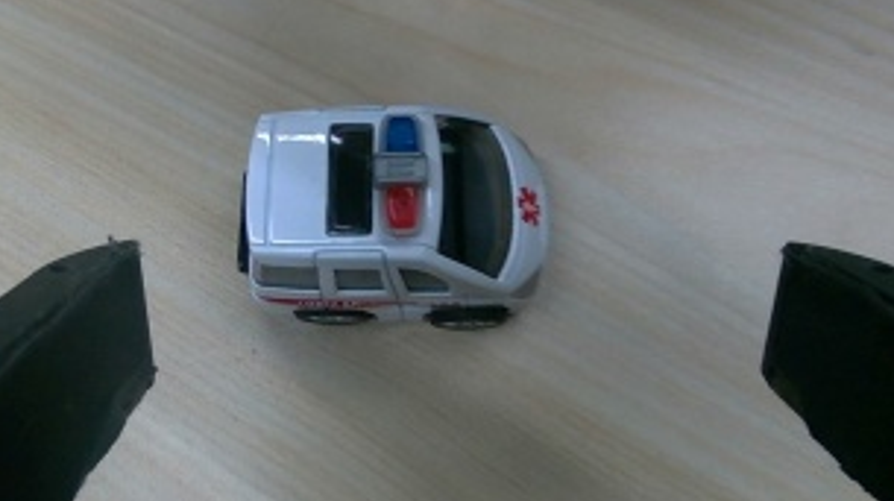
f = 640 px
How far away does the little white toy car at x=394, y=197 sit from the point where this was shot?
10.8 cm
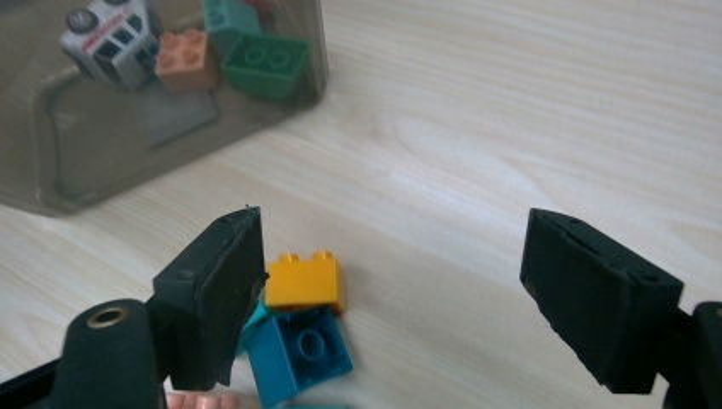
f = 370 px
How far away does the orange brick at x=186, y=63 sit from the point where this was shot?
16.5 cm
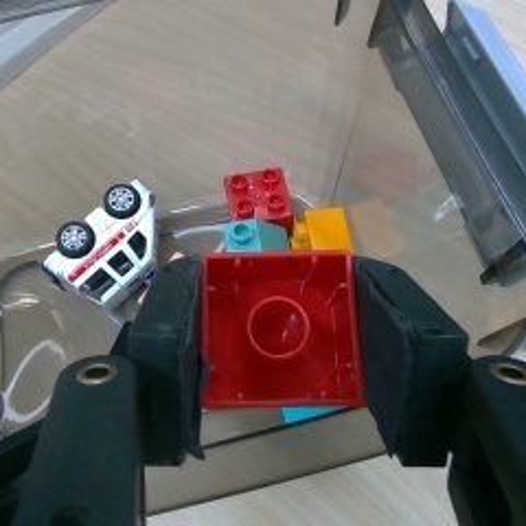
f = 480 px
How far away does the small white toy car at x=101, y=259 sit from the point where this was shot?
21.7 cm
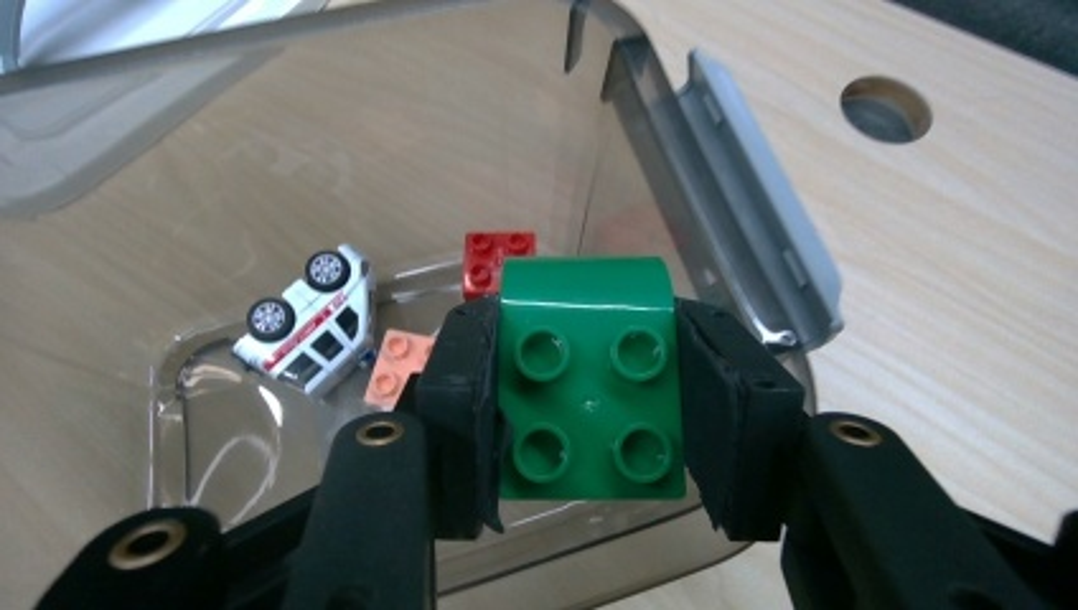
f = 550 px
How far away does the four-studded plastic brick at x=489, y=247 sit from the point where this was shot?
24.5 cm
